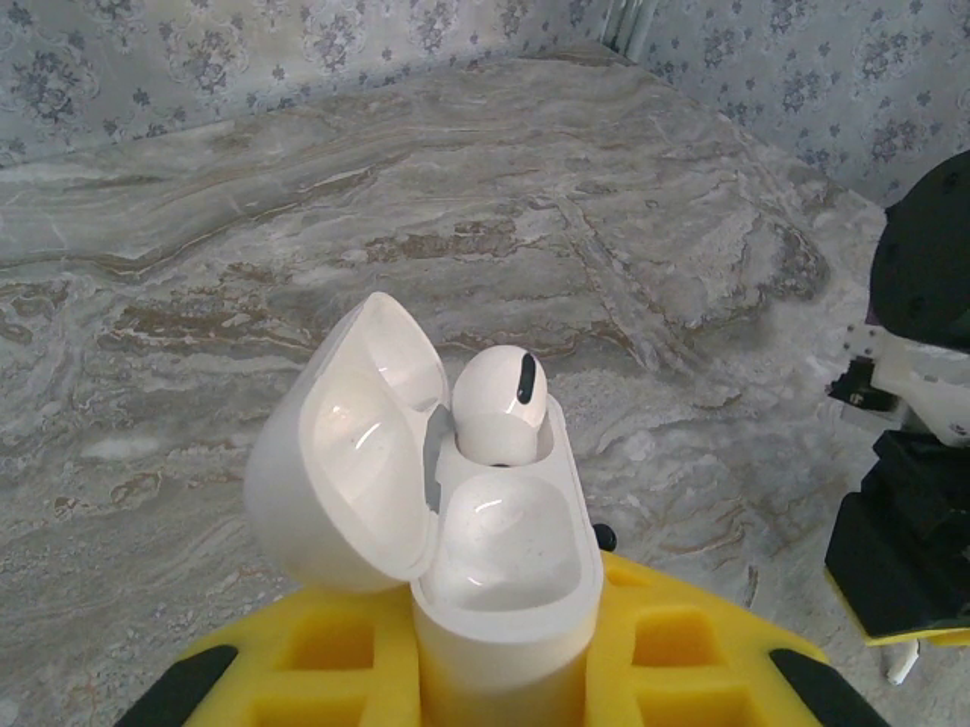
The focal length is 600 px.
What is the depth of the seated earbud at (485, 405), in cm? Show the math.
True size ≈ 1.2 cm
Opposite edges: (452, 405), (546, 405)
Size in pixels = 546 - 452 = 94 px
Depth = focal length * true size / size in pixels = 600 * 1.2 / 94 = 7.7 cm
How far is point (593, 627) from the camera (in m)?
0.061
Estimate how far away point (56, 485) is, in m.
0.273
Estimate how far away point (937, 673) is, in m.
0.292
